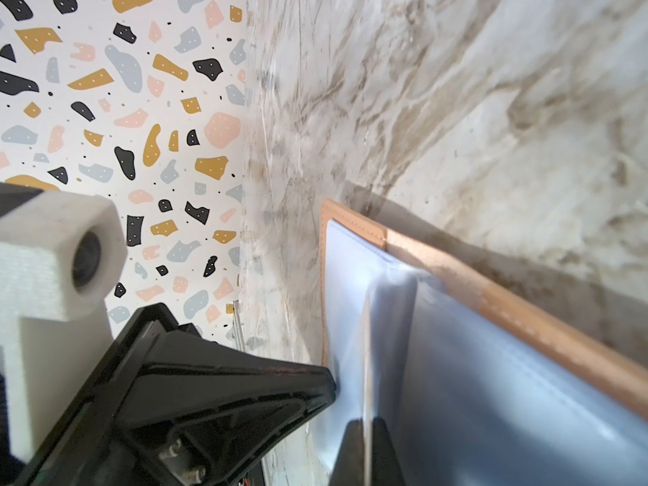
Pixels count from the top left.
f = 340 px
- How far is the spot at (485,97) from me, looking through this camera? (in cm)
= 8
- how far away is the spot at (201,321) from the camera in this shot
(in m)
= 0.72
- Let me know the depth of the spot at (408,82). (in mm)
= 110
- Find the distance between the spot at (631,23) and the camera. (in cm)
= 5
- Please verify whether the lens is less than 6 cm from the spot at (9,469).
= Nope.
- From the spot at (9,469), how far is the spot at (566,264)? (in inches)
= 8
